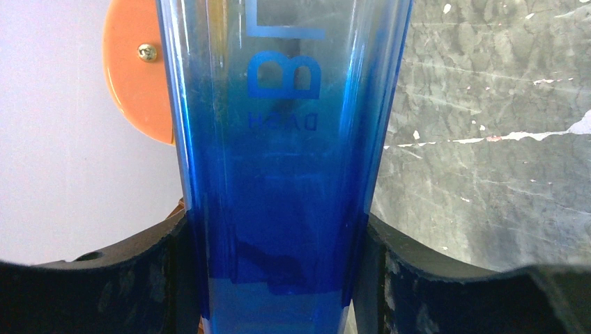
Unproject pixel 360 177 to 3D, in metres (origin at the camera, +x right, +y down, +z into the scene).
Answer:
(0.021, 0.003, 0.098)

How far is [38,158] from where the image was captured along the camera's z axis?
49.6cm

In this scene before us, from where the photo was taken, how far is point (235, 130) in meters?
0.089

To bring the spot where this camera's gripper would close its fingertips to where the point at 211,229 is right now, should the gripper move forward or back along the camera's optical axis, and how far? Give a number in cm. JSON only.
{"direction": "back", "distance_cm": 4.8}

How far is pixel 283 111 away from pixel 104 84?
1.920ft

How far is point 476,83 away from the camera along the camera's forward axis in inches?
9.43

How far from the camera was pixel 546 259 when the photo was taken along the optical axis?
201 mm

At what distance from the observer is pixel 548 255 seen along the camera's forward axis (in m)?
0.200

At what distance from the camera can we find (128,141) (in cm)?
56.3

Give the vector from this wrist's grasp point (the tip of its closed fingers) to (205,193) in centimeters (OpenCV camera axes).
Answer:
(-2.3, -1.0, -5.3)

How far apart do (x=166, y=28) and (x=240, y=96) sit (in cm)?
2.6

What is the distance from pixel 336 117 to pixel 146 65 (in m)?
0.357

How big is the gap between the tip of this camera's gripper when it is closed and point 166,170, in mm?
514

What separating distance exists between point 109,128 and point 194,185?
552 mm

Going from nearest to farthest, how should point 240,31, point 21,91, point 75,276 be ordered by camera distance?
point 75,276 → point 240,31 → point 21,91

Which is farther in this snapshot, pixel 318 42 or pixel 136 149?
pixel 136 149

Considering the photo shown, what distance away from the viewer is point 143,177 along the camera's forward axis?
577 millimetres

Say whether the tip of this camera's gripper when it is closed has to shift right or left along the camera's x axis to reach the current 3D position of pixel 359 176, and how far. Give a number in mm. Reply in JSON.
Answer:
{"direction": "right", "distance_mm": 27}

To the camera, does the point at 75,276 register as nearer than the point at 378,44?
Yes

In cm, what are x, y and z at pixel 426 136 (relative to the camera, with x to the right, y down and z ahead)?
(12.2, -3.0, 27.7)

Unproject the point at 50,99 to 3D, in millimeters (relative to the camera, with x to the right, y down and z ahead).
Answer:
(-413, -118, 503)

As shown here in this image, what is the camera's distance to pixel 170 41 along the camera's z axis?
0.264 ft

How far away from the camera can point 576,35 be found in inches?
7.43

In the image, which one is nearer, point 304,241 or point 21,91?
point 304,241

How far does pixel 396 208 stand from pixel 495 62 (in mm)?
153

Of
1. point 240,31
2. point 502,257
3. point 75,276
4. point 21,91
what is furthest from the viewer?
point 21,91

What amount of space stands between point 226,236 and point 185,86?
50mm
